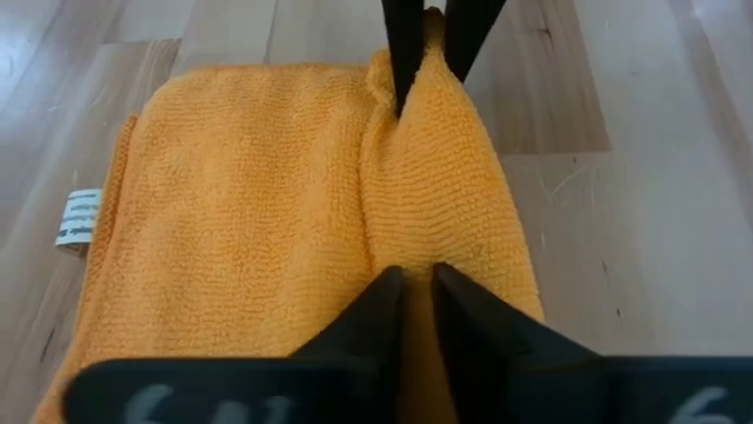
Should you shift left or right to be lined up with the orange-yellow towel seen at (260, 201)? left
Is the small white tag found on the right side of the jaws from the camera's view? No
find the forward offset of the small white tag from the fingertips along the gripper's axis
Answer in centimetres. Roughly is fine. 2
